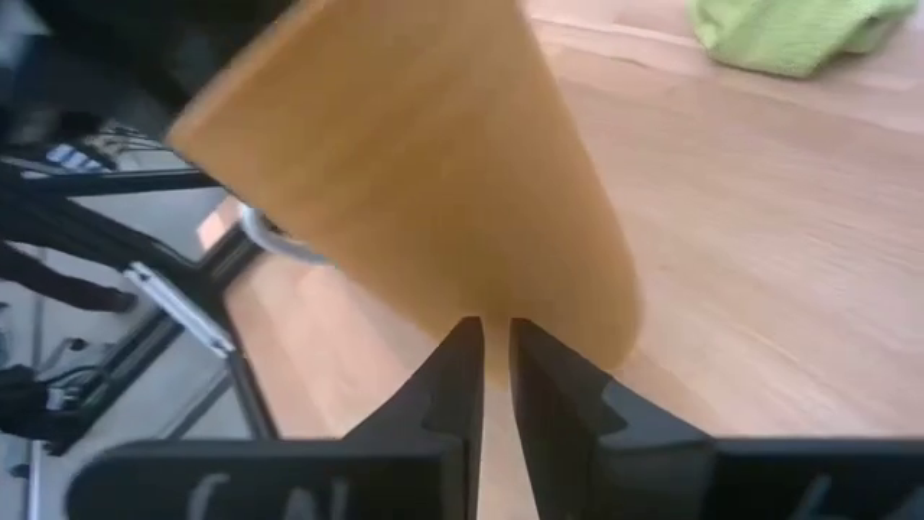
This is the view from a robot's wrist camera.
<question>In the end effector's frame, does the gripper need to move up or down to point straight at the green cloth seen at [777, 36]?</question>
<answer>up</answer>
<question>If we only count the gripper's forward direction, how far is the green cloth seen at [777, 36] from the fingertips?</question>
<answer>approximately 33.2 cm</answer>
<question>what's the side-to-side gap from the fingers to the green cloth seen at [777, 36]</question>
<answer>24.9 cm right</answer>
